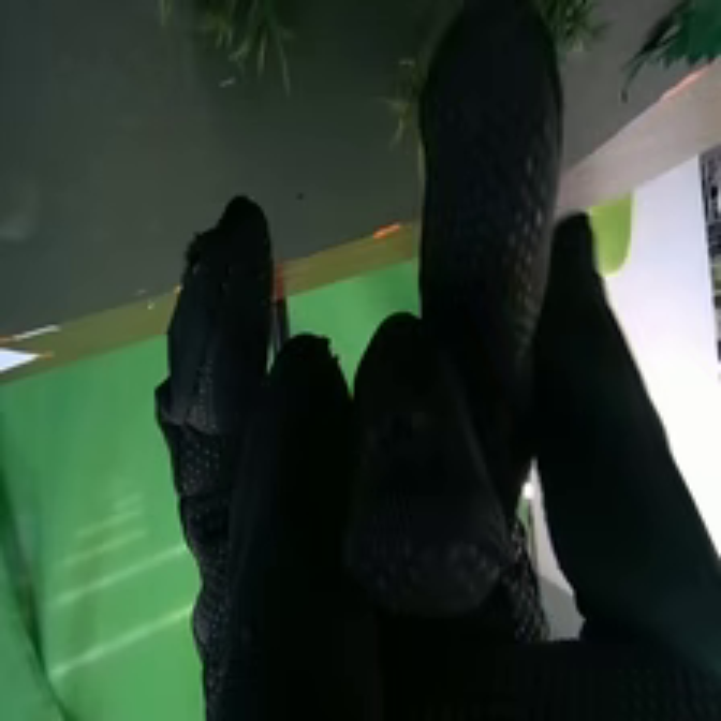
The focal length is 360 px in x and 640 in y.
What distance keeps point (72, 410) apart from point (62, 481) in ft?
0.389

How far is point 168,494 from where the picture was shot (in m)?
1.111

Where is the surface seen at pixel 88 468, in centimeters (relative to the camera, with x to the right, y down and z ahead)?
(-82.0, 18.6, 107.4)

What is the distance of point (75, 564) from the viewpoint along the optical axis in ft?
3.478

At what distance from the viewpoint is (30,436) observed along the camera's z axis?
105.8 cm

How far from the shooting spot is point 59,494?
41.74 inches

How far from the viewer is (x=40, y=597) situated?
3.425 feet

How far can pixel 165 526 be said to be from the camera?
1108 millimetres

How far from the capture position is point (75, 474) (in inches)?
42.04

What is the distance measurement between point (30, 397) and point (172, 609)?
1.784ft

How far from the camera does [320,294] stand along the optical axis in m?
1.213

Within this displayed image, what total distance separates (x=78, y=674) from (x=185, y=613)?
30.0 centimetres

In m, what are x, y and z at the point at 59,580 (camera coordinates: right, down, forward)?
(-0.888, 0.367, 1.052)

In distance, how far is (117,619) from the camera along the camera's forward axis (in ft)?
3.532

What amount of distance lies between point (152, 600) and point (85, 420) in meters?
0.366

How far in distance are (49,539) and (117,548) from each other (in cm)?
18.2

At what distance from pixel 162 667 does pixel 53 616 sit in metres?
0.313

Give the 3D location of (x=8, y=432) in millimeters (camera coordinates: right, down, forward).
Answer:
(-1038, 123, 1053)
